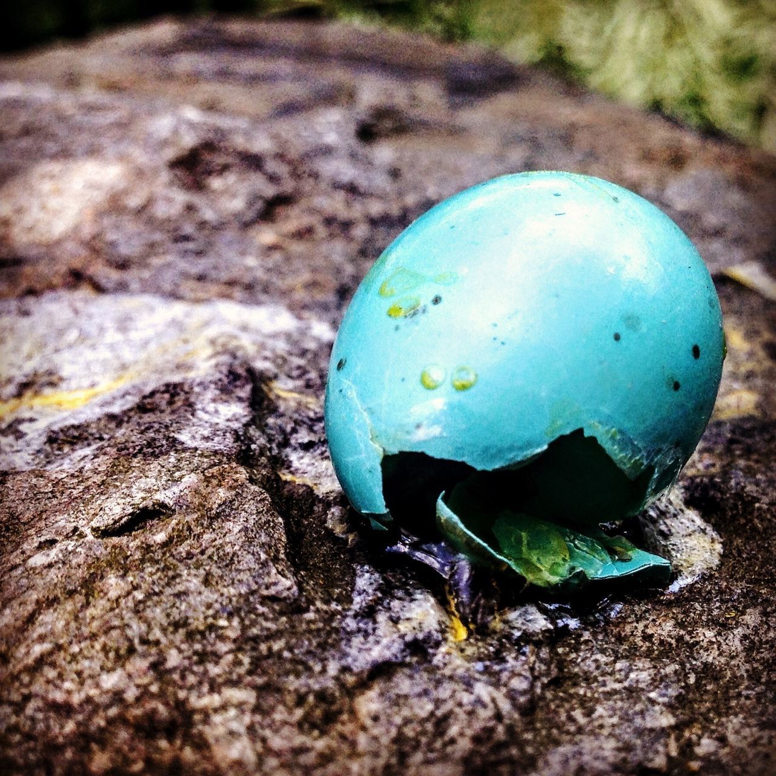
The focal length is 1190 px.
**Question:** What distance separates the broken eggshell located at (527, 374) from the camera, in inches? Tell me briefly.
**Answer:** 2.5 inches from the camera.

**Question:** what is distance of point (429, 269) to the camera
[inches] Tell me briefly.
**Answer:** Roughly 2.6 inches from the viewpoint.

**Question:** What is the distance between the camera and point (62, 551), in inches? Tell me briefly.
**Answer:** 2.6 inches.

